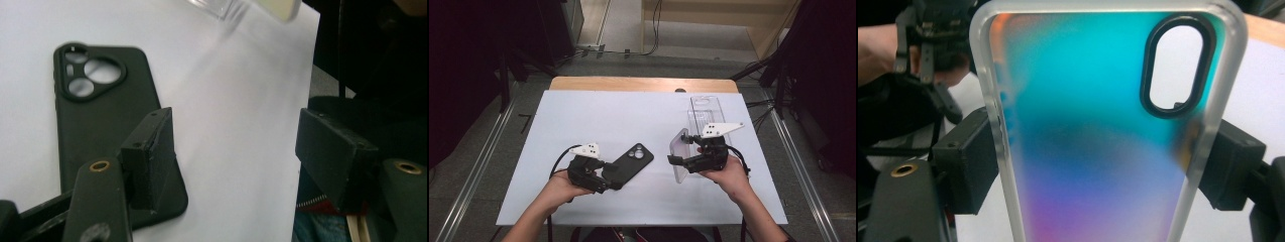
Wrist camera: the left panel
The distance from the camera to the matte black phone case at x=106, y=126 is 16.5 cm.
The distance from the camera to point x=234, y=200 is 18.4 cm.
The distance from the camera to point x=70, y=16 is 22.2 cm.
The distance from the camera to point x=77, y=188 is 5.9 cm.
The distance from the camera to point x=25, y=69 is 17.7 cm.
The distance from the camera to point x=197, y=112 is 21.7 cm.
